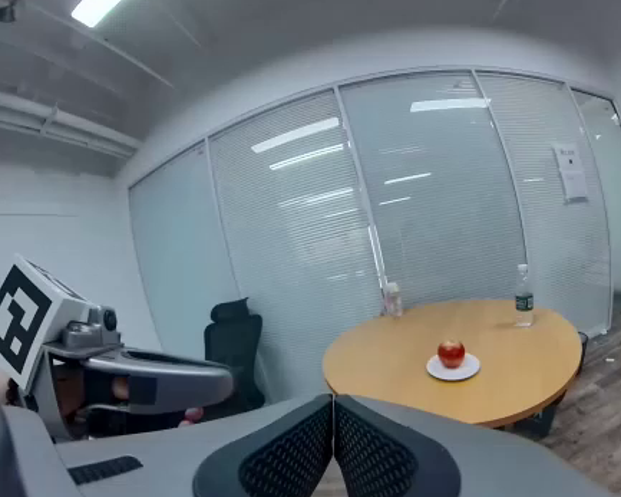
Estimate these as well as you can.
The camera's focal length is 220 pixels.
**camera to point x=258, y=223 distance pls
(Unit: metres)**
I'd say 1.54 meters.

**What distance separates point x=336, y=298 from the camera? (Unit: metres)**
Point x=336, y=298 sits about 1.39 meters away.

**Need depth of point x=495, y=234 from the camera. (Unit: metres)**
The camera is 1.16 meters from point x=495, y=234.

